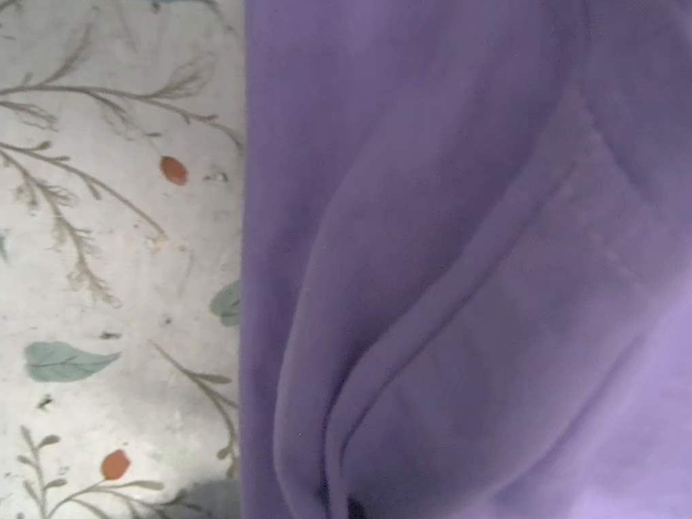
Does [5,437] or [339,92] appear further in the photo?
[5,437]

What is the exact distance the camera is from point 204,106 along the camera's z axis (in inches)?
4.43

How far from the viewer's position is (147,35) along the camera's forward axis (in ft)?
0.37

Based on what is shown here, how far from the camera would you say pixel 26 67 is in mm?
117

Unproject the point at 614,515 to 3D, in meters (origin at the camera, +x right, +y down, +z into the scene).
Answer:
(0.059, 0.053, 0.102)

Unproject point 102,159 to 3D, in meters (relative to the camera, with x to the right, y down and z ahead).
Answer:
(-0.064, -0.024, 0.119)

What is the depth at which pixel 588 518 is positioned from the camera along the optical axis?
10.3 centimetres

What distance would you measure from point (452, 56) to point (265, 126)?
0.143 ft

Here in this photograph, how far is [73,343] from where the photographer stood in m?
0.13

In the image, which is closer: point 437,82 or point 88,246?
point 437,82

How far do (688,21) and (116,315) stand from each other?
0.14 meters

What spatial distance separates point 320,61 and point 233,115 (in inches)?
0.98

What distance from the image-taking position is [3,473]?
141mm

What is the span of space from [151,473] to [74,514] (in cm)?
3.2

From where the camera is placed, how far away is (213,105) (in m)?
0.11

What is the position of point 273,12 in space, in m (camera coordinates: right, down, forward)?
(-0.016, -0.051, 0.102)

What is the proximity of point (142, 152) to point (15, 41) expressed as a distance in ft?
0.14

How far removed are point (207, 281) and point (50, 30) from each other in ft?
0.23

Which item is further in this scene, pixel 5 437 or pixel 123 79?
pixel 5 437

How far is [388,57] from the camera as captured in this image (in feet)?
0.33

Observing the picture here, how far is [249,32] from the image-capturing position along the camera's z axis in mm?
105
